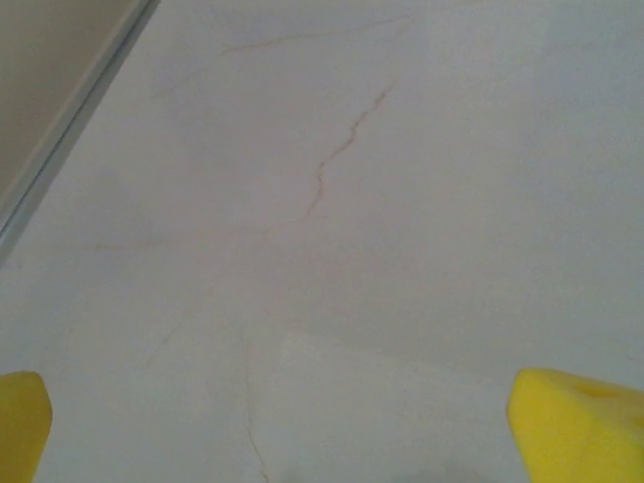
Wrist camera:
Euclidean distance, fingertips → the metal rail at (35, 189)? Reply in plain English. Around 297mm to the metal rail at (35, 189).
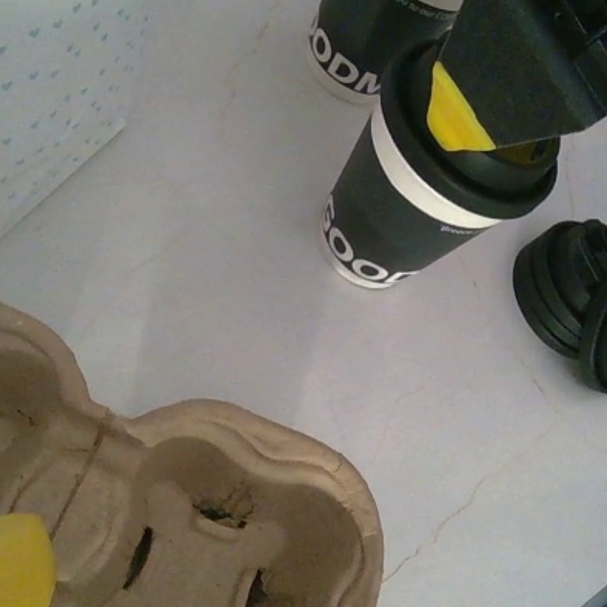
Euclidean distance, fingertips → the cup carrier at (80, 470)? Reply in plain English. Around 122mm to the cup carrier at (80, 470).
